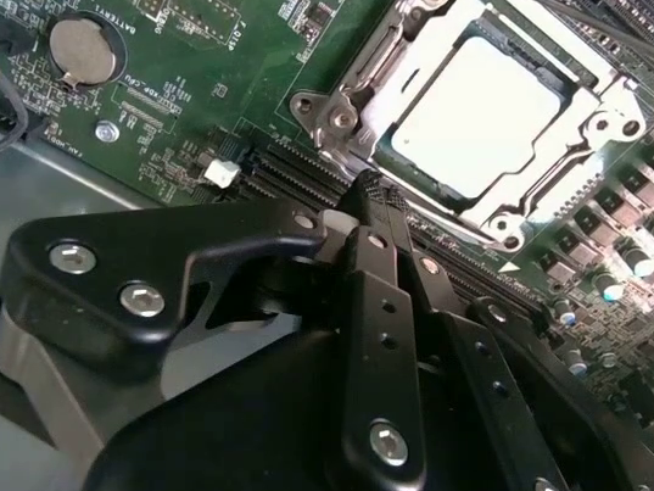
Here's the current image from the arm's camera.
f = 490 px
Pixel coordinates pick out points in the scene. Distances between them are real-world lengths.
The vector from the point at x=52, y=235 to the point at x=289, y=445 has a length of five centimetres.
Seen from the camera, the point at x=70, y=362 lies at a depth of seven centimetres.
The point at x=247, y=394 sits seven centimetres from the camera.
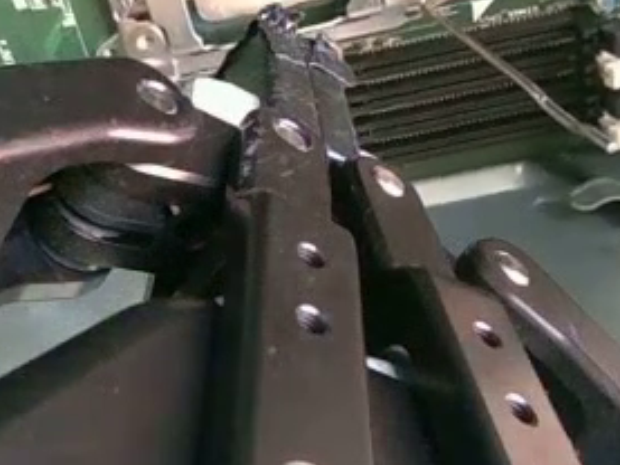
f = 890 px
The vector from the point at x=592, y=177 to the point at x=323, y=233 has a length of nineteen centimetres.
Seen from the camera, the point at x=502, y=188 lies at a depth of twenty-seven centimetres.
The point at x=556, y=95 sits twenty-six centimetres from the camera.
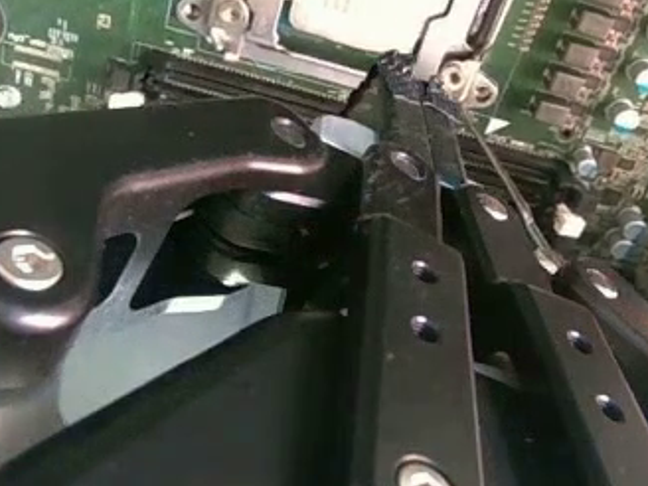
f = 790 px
The vector from the point at x=194, y=208 to the point at x=162, y=95 has a length of fifteen centimetres.
Seen from the camera, the point at x=194, y=208 lies at a depth of eleven centimetres.
The point at x=356, y=257 sits ten centimetres from the camera.
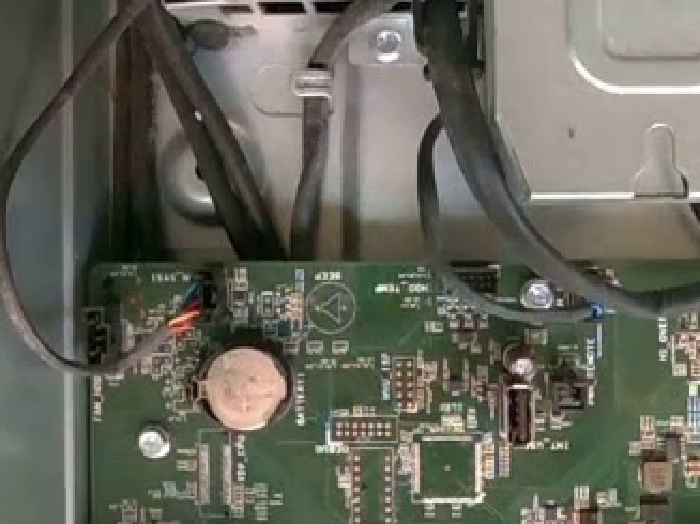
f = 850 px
The vector from the point at x=292, y=512 to the point at x=523, y=26 has a length of fourteen centimetres.
Seen from the camera, the point at x=292, y=512 lies at a depth of twenty-one centimetres.
The point at x=624, y=99 sits twelve centimetres from the camera.
